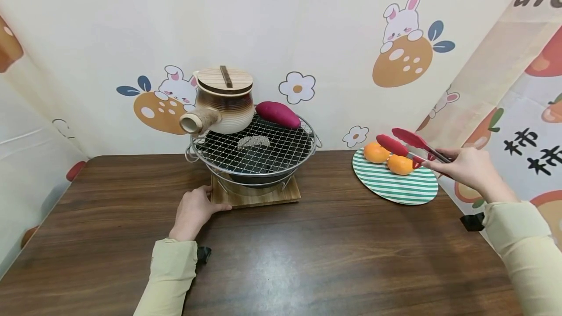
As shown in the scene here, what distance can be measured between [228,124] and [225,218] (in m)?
0.237

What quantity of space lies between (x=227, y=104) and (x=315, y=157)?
35.5 centimetres

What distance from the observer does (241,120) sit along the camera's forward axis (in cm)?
41.4

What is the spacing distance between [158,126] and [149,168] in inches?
5.43

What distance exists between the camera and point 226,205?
0.457 meters

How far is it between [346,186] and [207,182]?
0.382 m

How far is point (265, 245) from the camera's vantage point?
0.436m

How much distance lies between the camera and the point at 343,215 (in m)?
0.507

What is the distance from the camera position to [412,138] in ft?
1.630

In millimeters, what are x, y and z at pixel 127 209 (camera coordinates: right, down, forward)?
(-347, 127, 460)

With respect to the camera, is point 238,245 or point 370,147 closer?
point 238,245

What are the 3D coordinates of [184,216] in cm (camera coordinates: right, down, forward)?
(-17.4, 11.7, 37.0)

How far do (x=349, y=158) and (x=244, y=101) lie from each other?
41.8cm

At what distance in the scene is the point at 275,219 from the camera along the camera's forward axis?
479 mm

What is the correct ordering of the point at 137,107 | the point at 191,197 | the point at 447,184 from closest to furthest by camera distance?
1. the point at 191,197
2. the point at 137,107
3. the point at 447,184

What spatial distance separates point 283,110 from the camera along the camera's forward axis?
44.4cm

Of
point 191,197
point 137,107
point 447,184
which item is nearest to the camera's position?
point 191,197

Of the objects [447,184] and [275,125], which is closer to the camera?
[275,125]

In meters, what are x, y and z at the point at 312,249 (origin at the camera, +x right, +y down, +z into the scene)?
(0.067, 0.217, 0.440)

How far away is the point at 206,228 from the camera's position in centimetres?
44.6

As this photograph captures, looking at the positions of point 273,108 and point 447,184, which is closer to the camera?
point 273,108

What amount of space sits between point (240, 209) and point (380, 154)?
447mm

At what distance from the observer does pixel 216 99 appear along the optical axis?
0.377 meters
